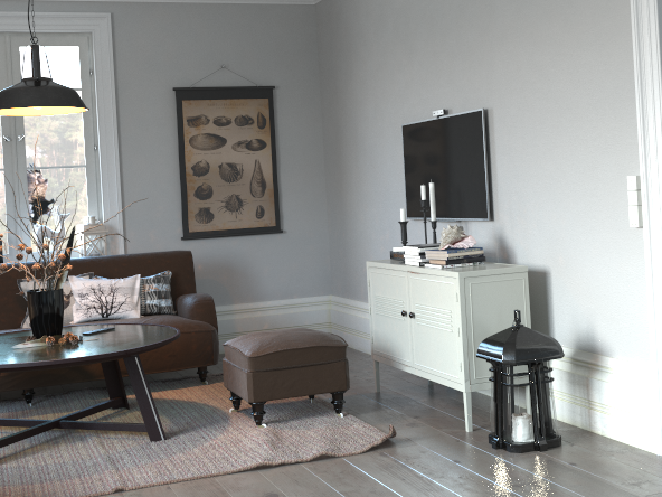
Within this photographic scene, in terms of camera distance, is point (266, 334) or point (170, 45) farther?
point (170, 45)

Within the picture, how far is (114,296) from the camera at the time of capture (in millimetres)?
6354

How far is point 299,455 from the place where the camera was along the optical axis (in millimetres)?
4445

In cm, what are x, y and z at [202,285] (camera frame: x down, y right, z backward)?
(28, -96, -751)

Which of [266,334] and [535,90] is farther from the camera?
[266,334]

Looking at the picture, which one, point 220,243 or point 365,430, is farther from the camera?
point 220,243

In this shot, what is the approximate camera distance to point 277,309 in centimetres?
770

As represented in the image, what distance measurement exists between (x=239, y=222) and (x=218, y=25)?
1506 mm

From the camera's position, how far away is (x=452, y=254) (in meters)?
4.95

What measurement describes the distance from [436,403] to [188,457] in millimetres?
1476

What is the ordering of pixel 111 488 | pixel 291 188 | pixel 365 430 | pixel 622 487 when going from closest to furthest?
pixel 622 487 < pixel 111 488 < pixel 365 430 < pixel 291 188

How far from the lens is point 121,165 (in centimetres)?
727

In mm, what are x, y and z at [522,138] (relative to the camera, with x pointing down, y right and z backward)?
(-562, 979, -5020)

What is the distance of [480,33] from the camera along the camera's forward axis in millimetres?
5335

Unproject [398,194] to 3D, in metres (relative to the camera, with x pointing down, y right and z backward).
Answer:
(-0.36, 0.45, -6.52)

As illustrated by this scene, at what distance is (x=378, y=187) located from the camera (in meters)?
6.83

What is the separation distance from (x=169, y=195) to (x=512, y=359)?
381 centimetres

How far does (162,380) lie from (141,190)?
1.55 meters

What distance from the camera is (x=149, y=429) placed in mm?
4884

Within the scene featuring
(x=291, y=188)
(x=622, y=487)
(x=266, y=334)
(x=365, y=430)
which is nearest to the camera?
(x=622, y=487)

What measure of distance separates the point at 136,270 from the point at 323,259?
1680 millimetres

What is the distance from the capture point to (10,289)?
6432 millimetres

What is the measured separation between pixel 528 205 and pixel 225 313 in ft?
10.4
